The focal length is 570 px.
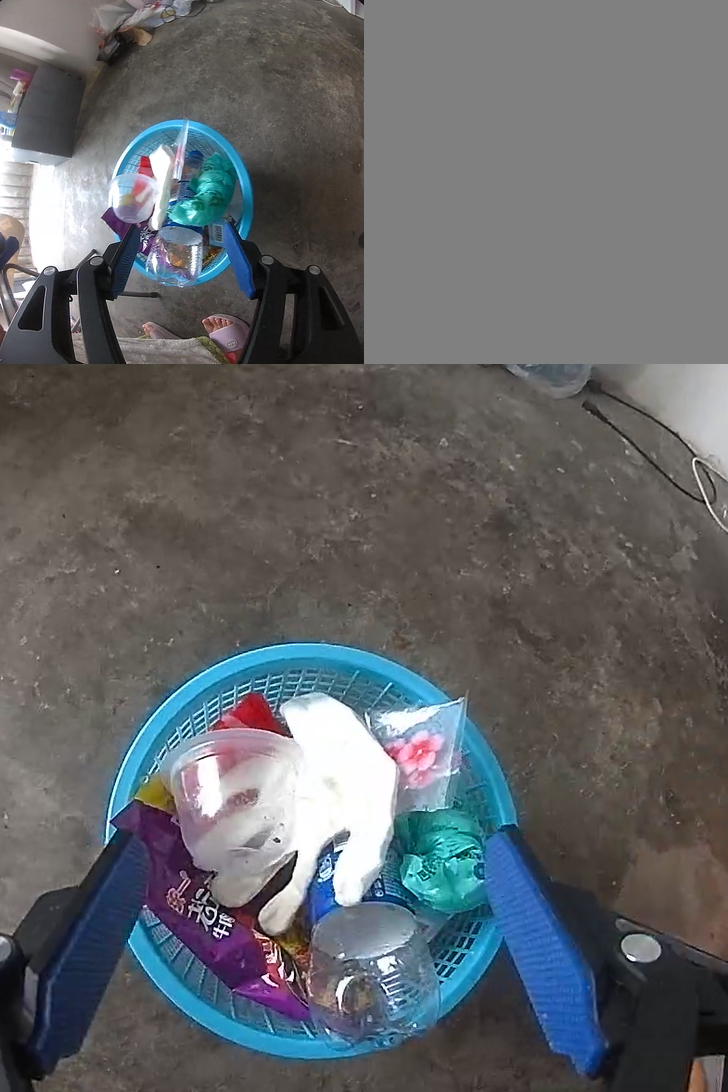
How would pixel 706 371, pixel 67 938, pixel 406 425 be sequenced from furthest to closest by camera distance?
1. pixel 706 371
2. pixel 406 425
3. pixel 67 938

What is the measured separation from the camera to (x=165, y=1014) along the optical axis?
44.7cm

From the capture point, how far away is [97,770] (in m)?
0.49

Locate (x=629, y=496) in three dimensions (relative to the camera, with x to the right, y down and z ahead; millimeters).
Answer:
(494, -413, 901)

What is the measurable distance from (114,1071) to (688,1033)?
522 mm

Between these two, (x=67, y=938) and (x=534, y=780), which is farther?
(x=534, y=780)

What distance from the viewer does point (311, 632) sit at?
1.993 feet

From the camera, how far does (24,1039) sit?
60mm

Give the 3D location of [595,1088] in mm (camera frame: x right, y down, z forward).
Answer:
(288, 438, 547)

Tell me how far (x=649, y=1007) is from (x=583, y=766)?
644 mm

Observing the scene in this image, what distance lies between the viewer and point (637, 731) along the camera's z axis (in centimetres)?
71.8

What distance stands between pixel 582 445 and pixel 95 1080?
117.5cm

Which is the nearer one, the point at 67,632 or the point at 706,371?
the point at 67,632

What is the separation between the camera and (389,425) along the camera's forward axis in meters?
0.76

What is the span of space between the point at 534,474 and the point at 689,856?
626 millimetres

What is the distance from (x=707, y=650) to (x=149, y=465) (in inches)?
35.49

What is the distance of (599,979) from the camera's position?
0.07 meters

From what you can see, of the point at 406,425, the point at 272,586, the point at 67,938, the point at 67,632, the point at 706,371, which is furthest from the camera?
the point at 706,371

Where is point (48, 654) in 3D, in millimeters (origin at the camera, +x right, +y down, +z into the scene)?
(-318, -72, 509)

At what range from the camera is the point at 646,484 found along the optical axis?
37.05 inches

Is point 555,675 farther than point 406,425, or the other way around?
point 406,425

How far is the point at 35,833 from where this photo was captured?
1.502ft

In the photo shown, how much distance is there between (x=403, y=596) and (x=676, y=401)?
97.7 centimetres
